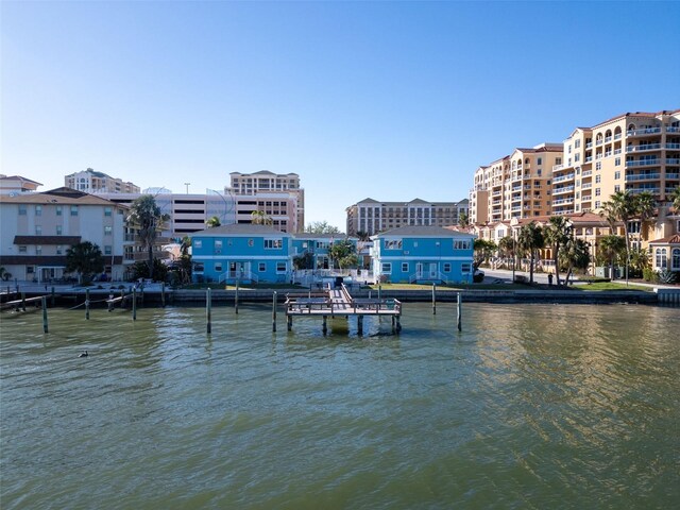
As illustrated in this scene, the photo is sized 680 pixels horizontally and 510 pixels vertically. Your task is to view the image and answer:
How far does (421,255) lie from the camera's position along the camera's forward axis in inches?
2699

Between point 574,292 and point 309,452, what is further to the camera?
point 574,292

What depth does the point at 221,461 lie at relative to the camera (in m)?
17.5

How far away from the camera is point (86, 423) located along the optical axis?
807 inches

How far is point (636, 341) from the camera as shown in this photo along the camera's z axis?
122ft

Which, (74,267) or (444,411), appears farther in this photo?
(74,267)

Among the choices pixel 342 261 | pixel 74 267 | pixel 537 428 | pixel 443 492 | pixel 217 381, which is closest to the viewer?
pixel 443 492

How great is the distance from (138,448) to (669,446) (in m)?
18.8

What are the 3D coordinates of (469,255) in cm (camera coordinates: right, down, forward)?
(1684, 7, 6881)

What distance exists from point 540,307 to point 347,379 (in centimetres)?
3504

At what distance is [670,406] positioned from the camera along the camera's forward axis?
23.1 meters

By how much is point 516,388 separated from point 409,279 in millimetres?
42983

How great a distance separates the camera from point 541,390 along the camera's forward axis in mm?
25328

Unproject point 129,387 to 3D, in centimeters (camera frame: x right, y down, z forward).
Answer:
(-1010, 634, 2527)

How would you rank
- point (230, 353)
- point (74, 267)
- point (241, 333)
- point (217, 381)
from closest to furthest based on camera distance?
point (217, 381) → point (230, 353) → point (241, 333) → point (74, 267)

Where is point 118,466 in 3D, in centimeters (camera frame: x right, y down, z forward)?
(-717, 686, 1708)

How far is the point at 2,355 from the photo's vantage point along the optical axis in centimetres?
3145

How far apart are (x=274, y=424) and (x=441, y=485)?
7194mm

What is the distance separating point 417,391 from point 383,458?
24.3 ft

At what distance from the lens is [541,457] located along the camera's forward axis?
18.0 meters

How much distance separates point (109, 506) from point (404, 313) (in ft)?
121

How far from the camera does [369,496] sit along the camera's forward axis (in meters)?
15.5

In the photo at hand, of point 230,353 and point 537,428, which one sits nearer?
point 537,428
